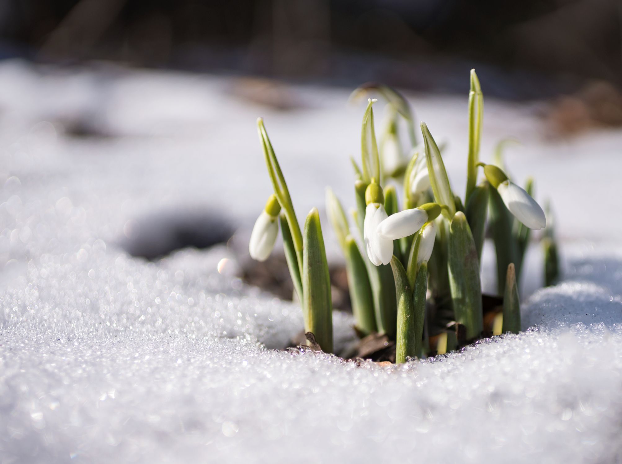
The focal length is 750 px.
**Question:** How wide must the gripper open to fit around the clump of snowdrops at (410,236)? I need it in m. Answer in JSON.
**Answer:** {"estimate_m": 0.079}

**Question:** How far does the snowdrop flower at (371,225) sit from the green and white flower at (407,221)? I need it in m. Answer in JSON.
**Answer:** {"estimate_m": 0.012}

